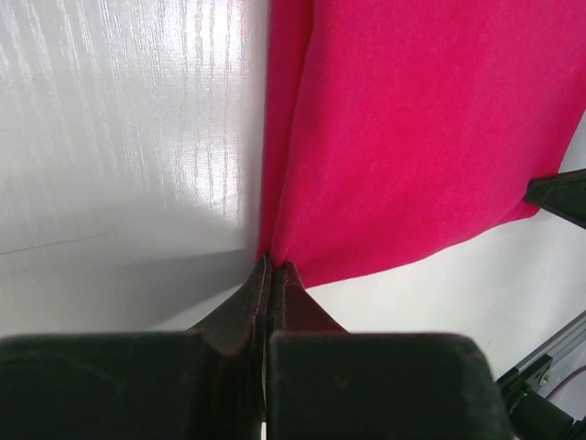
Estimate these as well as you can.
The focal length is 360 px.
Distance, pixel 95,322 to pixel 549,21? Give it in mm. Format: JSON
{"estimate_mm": 244}

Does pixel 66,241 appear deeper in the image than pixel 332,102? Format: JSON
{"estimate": false}

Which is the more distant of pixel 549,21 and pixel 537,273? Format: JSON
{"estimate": "pixel 537,273"}

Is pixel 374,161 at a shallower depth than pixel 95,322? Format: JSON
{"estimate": false}

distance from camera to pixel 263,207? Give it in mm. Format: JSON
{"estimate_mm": 138}

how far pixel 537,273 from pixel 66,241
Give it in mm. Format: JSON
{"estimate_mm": 396}

